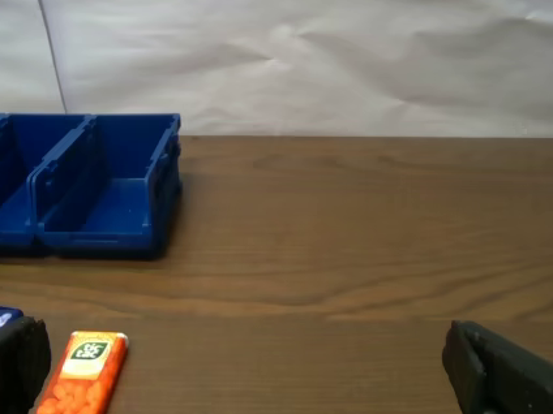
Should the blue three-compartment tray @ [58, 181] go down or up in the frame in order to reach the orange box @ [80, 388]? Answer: down
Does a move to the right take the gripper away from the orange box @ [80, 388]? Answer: yes
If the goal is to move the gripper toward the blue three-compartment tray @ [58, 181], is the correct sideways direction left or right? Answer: left
